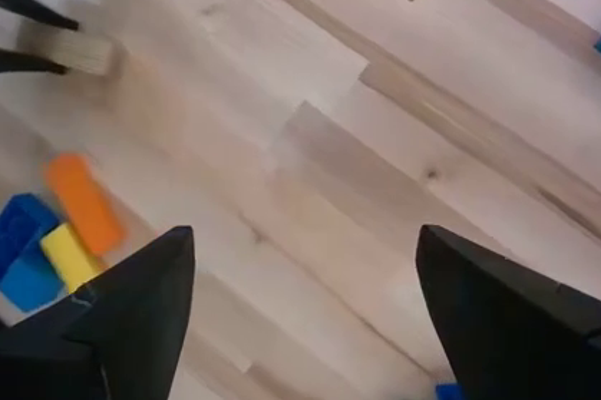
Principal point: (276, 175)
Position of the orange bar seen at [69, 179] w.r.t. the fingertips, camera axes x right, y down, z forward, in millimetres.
(-155, -13, 220)
